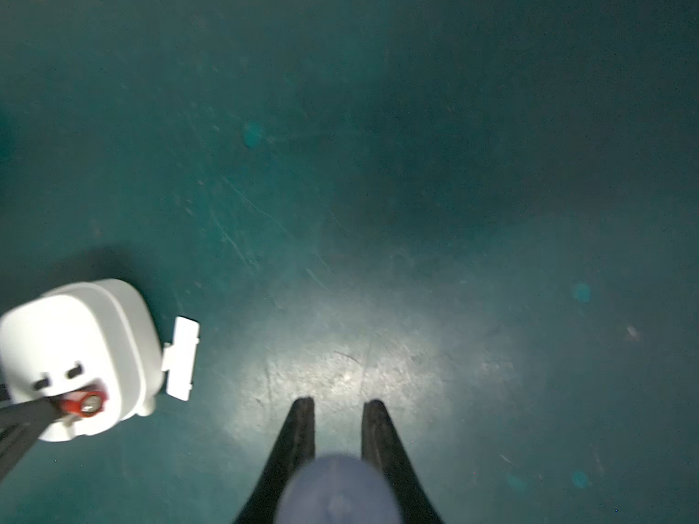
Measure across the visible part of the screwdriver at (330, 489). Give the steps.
Actual size ≈ 2.0 cm
Edges: (284, 489), (391, 489)
Size in the image = 391 − 284 = 107 px
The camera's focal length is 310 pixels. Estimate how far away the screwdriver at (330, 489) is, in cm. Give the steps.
Distance from the camera = focal length × actual size ÷ size in the image = 310 × 2.0 ÷ 107 = 5.8 cm
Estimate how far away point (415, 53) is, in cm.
18.1
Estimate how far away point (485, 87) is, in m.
0.176
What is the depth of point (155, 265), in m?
0.226
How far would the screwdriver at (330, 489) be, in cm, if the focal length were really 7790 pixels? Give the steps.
Distance from the camera = focal length × actual size ÷ size in the image = 7790 × 2.0 ÷ 107 = 145.6 cm
